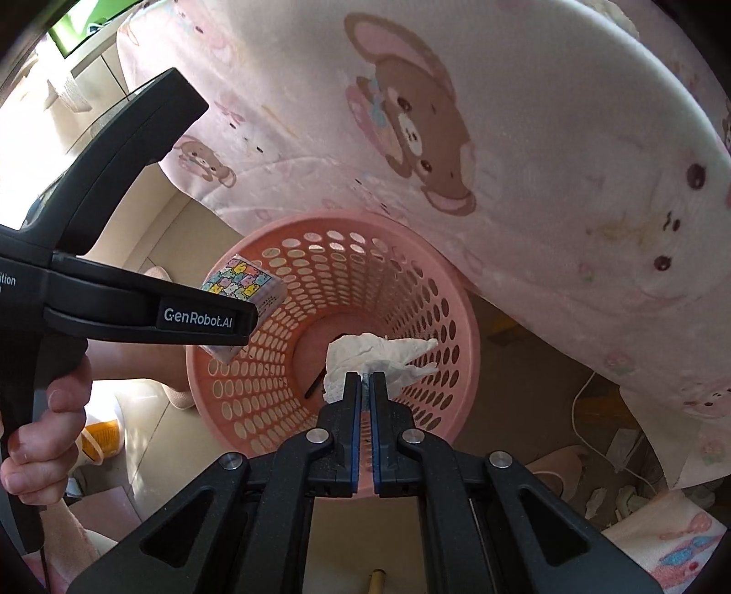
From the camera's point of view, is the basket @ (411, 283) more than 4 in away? Yes
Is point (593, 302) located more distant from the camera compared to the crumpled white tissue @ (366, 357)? No
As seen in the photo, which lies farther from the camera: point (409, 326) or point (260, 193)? Point (409, 326)
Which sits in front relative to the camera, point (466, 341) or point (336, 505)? Point (466, 341)
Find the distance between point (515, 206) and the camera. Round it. Around 3 in
